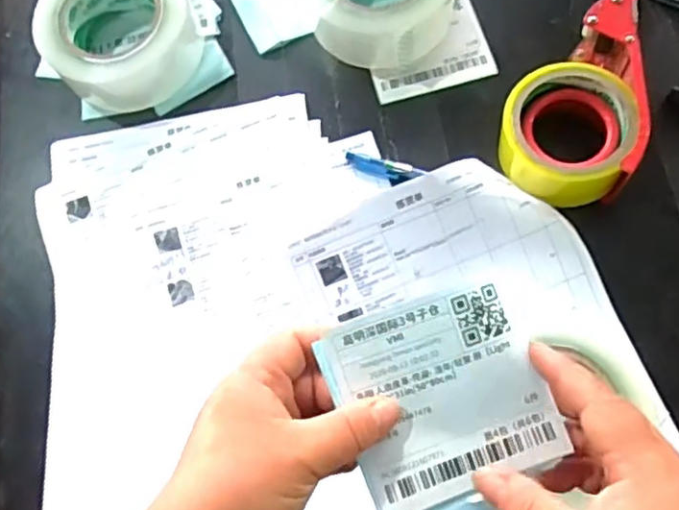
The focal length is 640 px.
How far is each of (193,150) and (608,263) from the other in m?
0.345

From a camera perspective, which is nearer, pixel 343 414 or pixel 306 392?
pixel 343 414

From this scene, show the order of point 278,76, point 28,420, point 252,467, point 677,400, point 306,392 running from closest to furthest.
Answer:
1. point 252,467
2. point 306,392
3. point 677,400
4. point 28,420
5. point 278,76

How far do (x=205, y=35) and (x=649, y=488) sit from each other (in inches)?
19.25

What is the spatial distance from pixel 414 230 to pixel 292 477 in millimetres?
222

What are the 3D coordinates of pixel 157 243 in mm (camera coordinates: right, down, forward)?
(-140, -9, 505)

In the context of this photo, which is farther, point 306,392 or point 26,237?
point 26,237

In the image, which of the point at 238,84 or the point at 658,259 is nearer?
the point at 658,259

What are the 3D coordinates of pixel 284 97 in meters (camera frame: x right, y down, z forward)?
(-0.045, -0.132, 0.536)

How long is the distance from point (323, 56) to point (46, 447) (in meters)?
0.378

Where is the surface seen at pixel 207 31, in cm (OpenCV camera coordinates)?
(-11.5, -19.7, 56.8)

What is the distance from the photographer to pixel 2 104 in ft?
1.891

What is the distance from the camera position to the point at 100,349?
491 millimetres

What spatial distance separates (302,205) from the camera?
50.2 centimetres

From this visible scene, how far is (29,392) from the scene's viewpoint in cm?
49.7

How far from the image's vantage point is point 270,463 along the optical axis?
10.88 inches

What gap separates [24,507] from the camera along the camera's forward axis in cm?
47.2

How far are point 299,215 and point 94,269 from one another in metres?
0.164

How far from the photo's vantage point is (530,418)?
1.039 feet

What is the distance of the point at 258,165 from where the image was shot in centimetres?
51.6

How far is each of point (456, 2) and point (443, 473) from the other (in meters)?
0.403

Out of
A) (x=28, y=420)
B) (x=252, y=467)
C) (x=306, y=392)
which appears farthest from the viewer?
(x=28, y=420)

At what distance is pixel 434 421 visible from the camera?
0.319 meters
